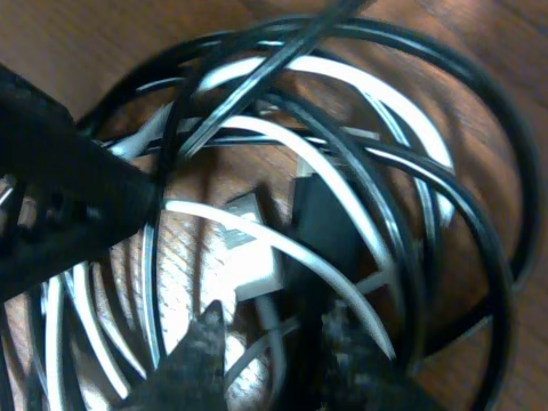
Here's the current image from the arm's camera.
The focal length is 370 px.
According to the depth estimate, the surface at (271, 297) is 98mm from the camera.
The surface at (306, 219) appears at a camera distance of 96mm.
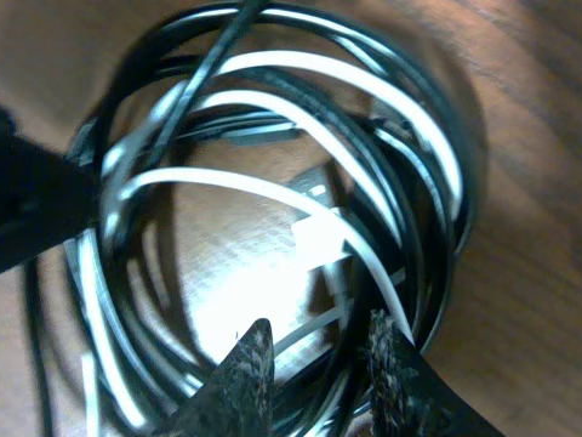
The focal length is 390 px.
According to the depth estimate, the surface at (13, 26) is 138mm from the camera.
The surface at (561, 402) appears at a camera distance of 100mm.
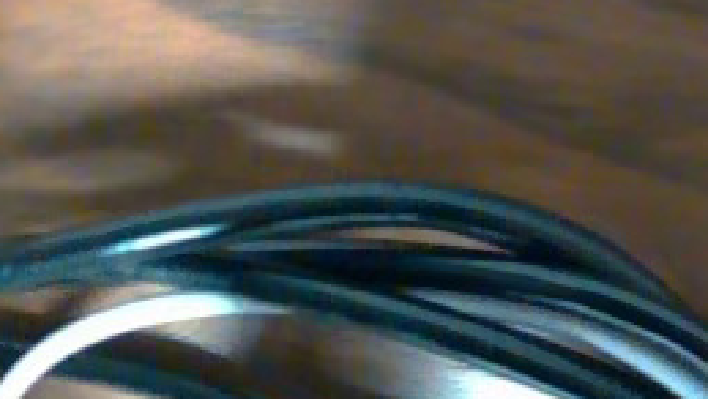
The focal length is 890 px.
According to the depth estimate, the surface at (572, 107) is 87mm from the camera.
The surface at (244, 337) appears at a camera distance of 106mm.
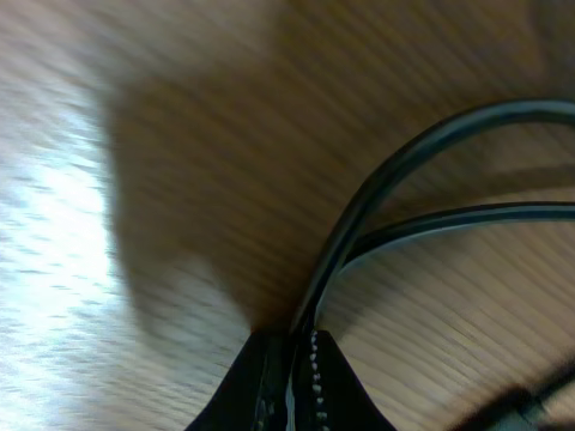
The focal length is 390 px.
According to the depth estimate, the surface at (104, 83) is 68mm from the camera.
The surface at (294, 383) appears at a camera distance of 91mm.
